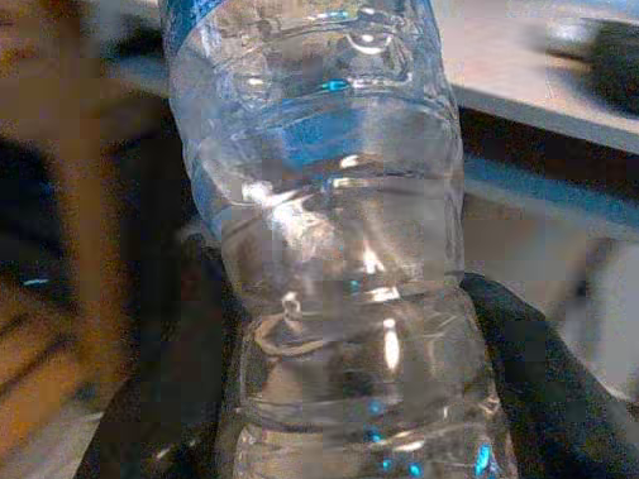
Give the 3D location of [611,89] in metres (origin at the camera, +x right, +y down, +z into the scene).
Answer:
(0.179, -0.093, 0.319)

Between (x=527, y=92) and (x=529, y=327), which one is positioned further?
(x=527, y=92)

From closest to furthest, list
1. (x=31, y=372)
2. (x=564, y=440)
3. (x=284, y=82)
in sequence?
(x=564, y=440) → (x=284, y=82) → (x=31, y=372)

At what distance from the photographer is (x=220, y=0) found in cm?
8.8

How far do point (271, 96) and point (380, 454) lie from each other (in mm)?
58

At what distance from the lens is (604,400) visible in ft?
0.20

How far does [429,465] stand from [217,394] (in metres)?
0.03

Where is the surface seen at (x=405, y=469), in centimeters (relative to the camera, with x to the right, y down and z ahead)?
(1.1, 3.0, 6.7)

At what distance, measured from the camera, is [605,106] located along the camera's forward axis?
32.6 cm

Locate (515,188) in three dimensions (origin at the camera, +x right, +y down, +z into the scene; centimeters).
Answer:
(13.4, -3.5, 35.6)

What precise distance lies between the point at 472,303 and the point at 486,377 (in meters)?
0.01

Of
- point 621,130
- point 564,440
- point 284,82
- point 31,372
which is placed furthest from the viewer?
point 31,372

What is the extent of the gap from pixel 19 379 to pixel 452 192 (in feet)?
2.89

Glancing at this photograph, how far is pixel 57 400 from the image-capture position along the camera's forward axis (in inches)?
31.46

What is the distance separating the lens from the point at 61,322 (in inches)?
32.24

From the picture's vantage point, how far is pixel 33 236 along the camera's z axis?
2.733 ft

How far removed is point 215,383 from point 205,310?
0.46 inches

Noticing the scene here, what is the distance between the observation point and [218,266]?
8.1 centimetres

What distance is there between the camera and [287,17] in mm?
87

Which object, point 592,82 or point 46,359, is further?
point 46,359

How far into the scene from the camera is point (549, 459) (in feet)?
0.21
